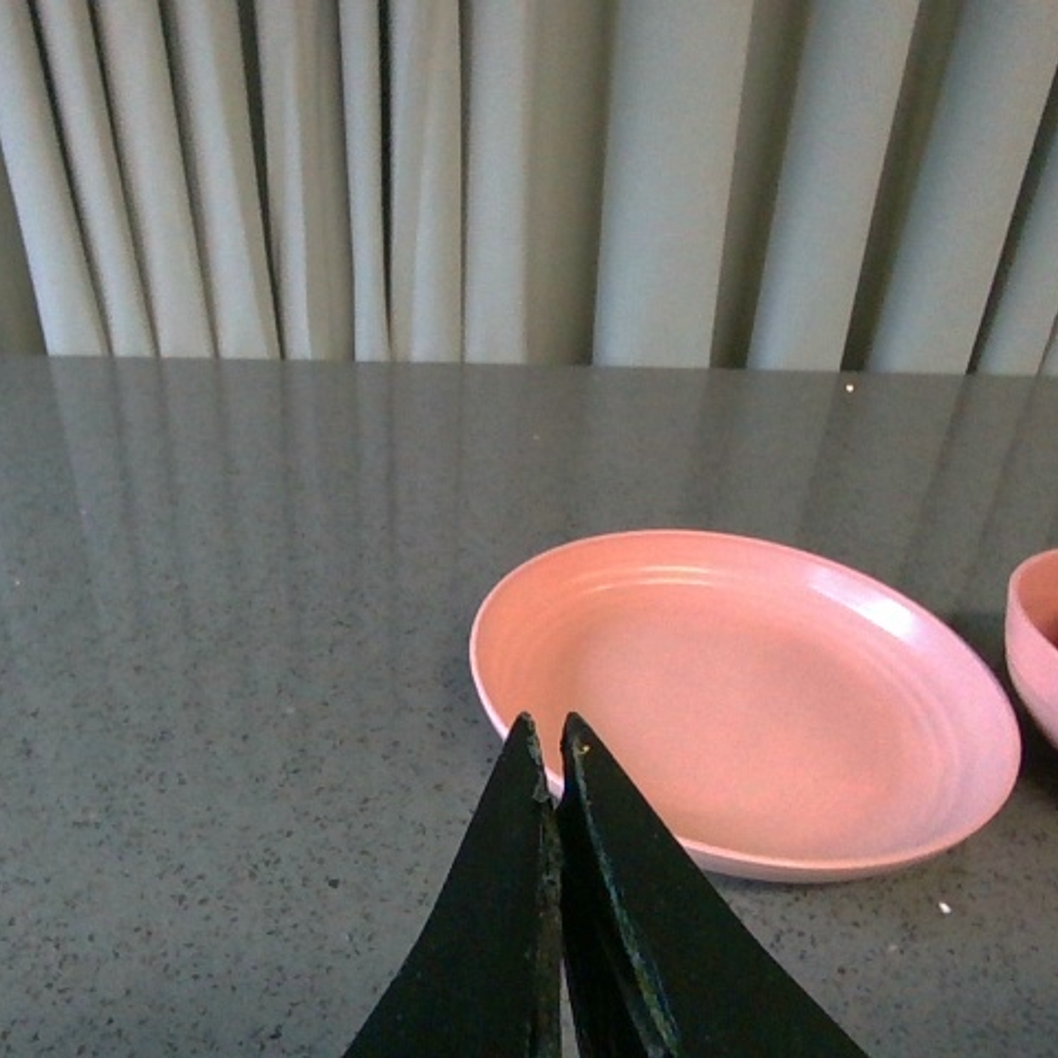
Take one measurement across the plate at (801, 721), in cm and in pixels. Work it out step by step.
Physical size ≈ 19.0 cm
Edge pixels: (502, 582), (987, 821)
Apparent size = √((987 − 502)² + (821 − 582)²) = 541 px
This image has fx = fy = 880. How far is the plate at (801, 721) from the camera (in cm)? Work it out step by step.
Distance from the camera = focal length × physical size / apparent size = 880 × 19.0 / 541 = 30.9 cm
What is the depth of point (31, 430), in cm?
58.2
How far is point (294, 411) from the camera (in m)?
0.622
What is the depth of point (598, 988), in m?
0.075
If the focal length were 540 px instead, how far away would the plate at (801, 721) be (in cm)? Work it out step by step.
Distance from the camera = focal length × physical size / apparent size = 540 × 19.0 / 541 = 19.0 cm
